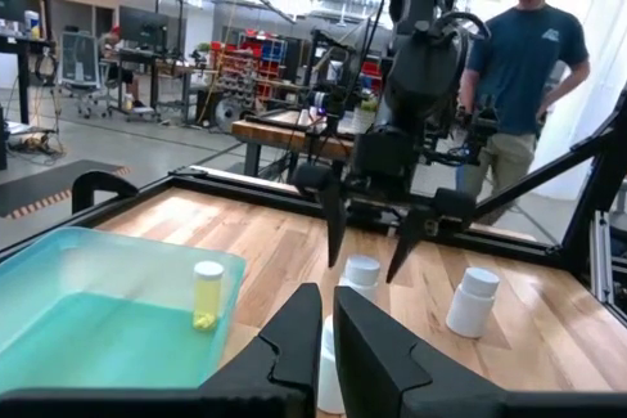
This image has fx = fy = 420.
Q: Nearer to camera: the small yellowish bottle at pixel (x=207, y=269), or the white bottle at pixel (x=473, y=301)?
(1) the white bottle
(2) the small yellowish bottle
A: 2
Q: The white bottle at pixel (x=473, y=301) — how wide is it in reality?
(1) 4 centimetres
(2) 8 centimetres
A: 1
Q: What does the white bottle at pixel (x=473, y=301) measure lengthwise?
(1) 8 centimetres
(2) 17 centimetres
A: 1
